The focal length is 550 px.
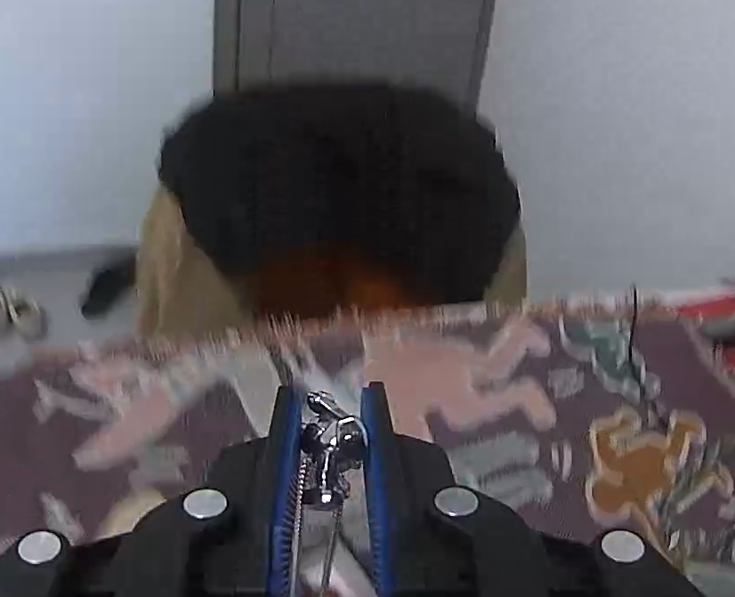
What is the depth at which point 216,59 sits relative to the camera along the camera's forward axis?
144.6 cm

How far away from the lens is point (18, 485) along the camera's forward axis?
354 mm

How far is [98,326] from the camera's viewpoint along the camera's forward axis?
1504 millimetres

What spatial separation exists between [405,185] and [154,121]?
1.14 metres

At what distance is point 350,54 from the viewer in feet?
5.16

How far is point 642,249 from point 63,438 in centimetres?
124.2

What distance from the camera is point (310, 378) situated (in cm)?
49.0

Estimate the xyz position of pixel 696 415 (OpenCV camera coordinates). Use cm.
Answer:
(36.2, 13.4, 51.4)

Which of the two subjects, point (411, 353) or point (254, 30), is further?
point (254, 30)

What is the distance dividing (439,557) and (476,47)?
1.88 metres

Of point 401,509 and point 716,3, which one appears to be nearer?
point 401,509

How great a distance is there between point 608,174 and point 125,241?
4.994 ft

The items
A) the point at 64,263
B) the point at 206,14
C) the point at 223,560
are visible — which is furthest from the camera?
the point at 64,263

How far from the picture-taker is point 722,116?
901 mm

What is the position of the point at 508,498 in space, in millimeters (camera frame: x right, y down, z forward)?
(119, 168, 426)

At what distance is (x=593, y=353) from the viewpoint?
570 millimetres

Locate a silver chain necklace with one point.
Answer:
(326,449)

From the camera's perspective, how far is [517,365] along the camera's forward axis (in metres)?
0.55
